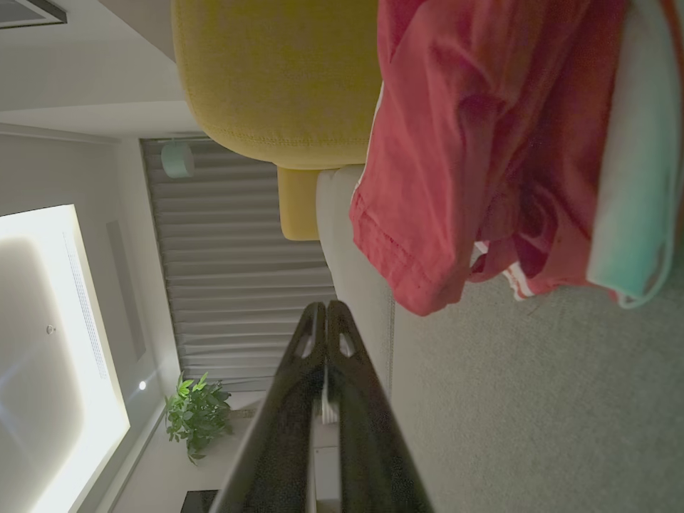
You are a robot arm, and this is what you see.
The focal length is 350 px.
(1) Report the depth value at the spot at (240, 242).
Solution: roughly 3.92 meters
(2) Report the depth value at the garment located at (494, 157).
Solution: roughly 0.12 meters
(3) Report the depth value at the spot at (192, 247).
Solution: roughly 3.88 meters
(4) Report the depth value at the spot at (50, 182).
Solution: roughly 2.61 meters
(5) Report the depth value at the spot at (273, 285).
Solution: roughly 4.06 meters
(6) Report the depth value at the spot at (236, 299).
Solution: roughly 4.05 meters
(7) Checking: how far is the spot at (239, 290) from my camera right now?
Solution: roughly 4.03 meters
(8) distance camera the spot at (28, 426)
Solution: roughly 2.16 meters
